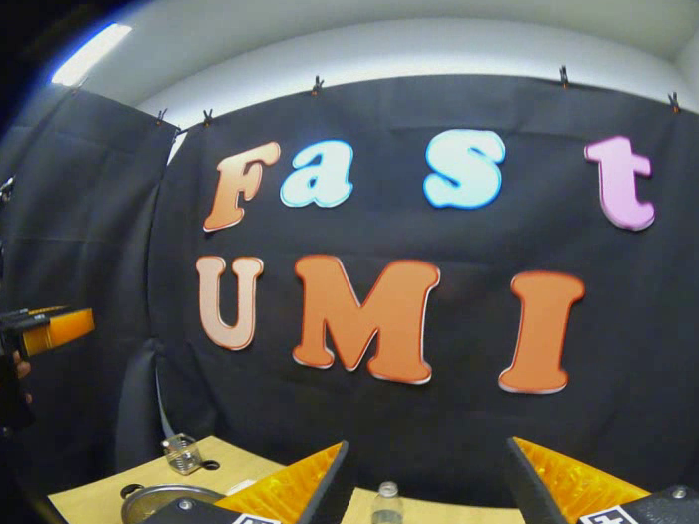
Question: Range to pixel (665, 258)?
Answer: 43.7 centimeters

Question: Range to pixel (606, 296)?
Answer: 49.4 centimeters

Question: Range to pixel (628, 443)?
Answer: 40.9 centimeters

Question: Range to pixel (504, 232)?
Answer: 60.9 centimeters

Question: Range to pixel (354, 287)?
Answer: 73.4 centimeters

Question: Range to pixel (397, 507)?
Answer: 38.4 centimeters

